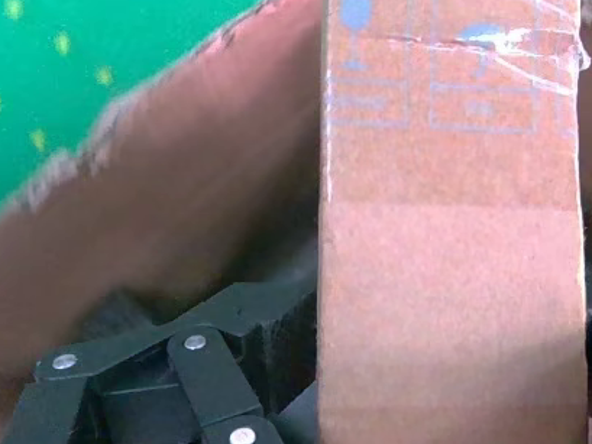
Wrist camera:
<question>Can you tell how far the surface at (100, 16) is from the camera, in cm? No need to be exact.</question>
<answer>56</answer>
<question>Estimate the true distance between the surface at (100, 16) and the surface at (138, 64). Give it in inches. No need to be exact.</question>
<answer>2</answer>
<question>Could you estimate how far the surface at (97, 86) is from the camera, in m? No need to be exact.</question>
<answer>0.55</answer>
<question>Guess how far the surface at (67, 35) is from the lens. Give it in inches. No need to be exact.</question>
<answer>22</answer>
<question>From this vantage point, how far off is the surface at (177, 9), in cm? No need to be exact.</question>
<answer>55</answer>
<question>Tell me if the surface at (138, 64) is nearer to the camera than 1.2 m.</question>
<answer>yes</answer>
